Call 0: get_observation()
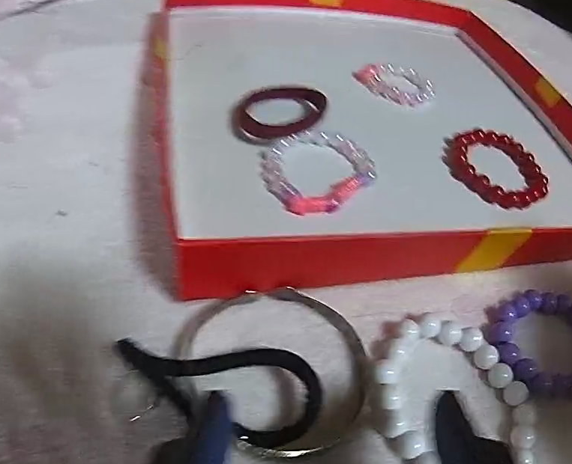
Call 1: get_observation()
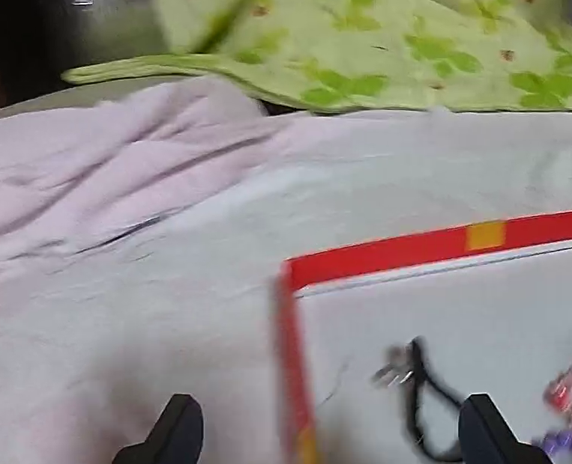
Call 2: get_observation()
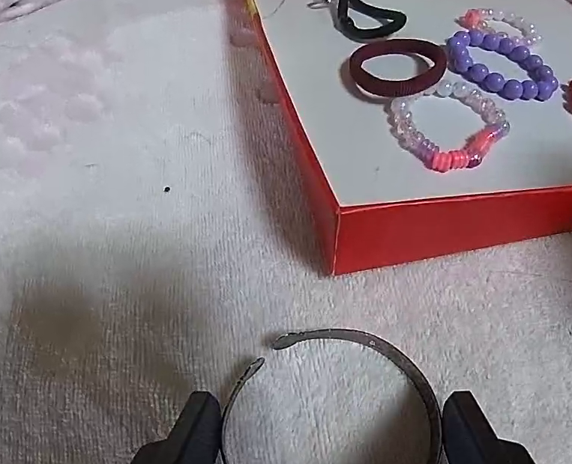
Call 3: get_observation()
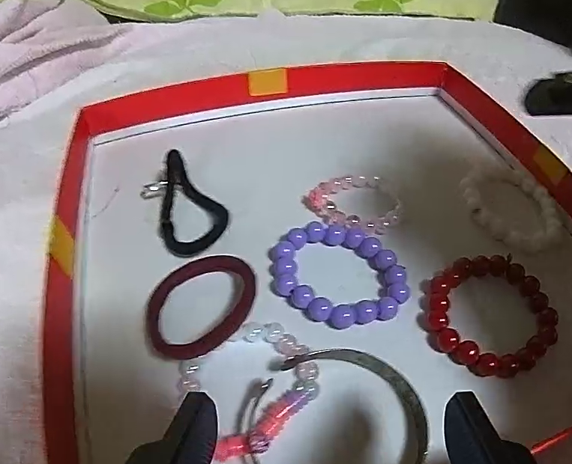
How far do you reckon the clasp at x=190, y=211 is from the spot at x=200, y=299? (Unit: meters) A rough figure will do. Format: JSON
{"value_m": 0.06}
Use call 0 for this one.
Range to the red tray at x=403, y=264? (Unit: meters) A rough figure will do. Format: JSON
{"value_m": 0.17}
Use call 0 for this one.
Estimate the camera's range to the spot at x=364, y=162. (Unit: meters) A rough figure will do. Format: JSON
{"value_m": 0.22}
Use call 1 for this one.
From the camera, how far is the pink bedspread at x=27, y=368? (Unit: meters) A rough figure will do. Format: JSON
{"value_m": 0.27}
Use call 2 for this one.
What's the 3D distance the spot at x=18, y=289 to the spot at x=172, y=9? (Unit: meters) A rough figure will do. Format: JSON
{"value_m": 0.21}
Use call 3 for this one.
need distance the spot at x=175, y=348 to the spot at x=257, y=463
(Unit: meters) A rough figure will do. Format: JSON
{"value_m": 0.05}
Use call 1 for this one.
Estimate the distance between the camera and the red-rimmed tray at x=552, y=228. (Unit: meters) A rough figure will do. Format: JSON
{"value_m": 0.27}
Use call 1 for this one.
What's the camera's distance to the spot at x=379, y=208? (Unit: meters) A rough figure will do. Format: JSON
{"value_m": 0.36}
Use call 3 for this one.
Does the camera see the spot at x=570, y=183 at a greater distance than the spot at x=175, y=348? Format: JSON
{"value": true}
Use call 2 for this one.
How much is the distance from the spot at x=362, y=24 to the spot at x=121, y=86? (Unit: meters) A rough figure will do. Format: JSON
{"value_m": 0.13}
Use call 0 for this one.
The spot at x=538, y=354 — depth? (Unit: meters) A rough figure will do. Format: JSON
{"value_m": 0.16}
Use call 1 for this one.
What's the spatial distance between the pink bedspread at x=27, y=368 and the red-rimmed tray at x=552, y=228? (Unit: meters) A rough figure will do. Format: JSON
{"value_m": 0.37}
